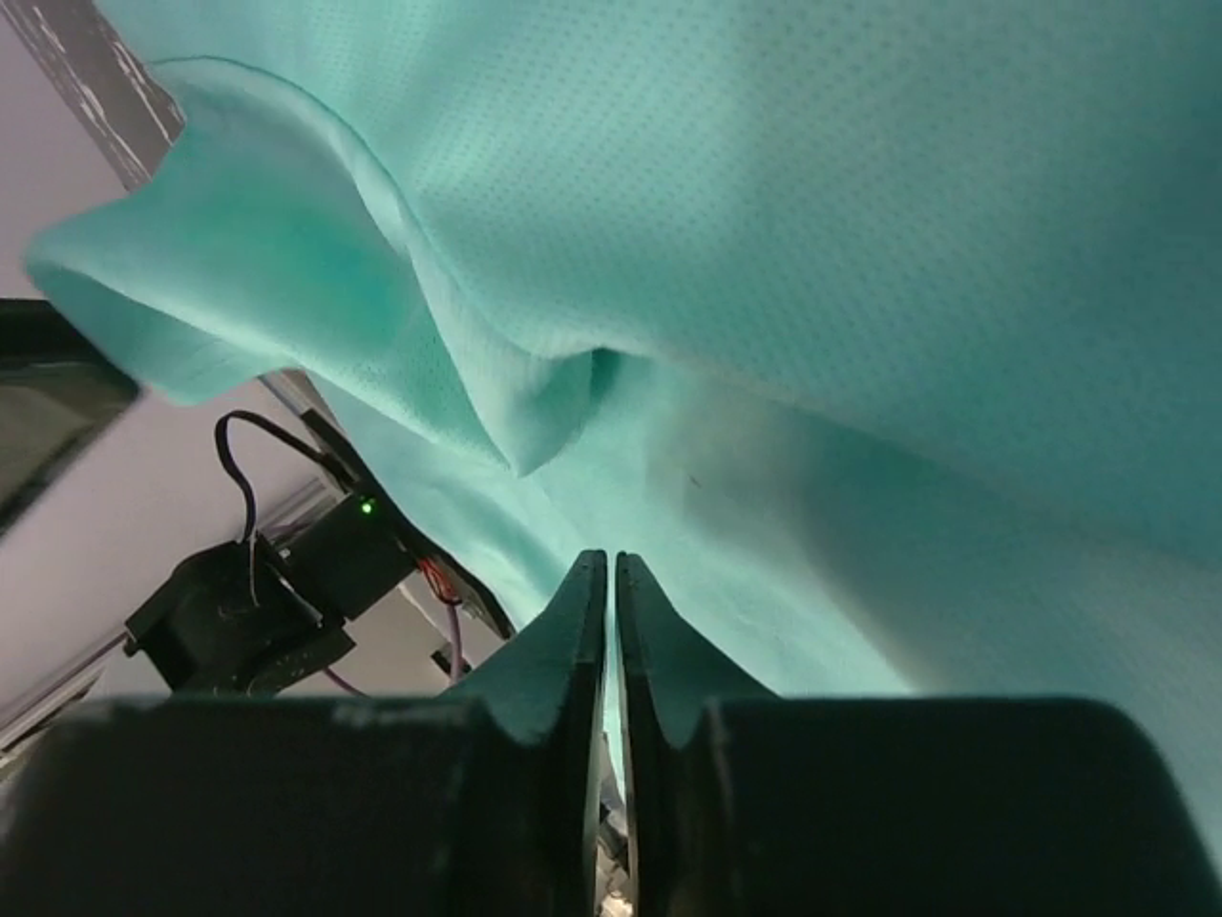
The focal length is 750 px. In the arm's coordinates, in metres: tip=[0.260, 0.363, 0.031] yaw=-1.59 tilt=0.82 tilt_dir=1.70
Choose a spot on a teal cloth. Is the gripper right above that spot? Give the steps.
Teal cloth: pixel (812, 304)
Spot straight below the gripper: (672, 510)
Offset right in the image ≈ 0.022 m
Offset up in the image ≈ 0.079 m
Image right, in the arm's axes = (cos(yaw), sin(yaw)) = (cos(-1.59), sin(-1.59)) = (-0.019, -1.000)
Image up, in the arm's axes = (-sin(yaw), cos(yaw)) = (1.000, -0.019)
Move = offset right · image right + offset up · image up = 0.022 · (-0.019, -1.000) + 0.079 · (1.000, -0.019) = (0.079, -0.024) m
New position = tip + move = (0.260, 0.363) + (0.079, -0.024) = (0.339, 0.339) m
Length of the move = √(0.079² + (-0.024)²) = 0.083 m
Lined up (within 0.02 m)? 0.083 ≥ 0.02, so no
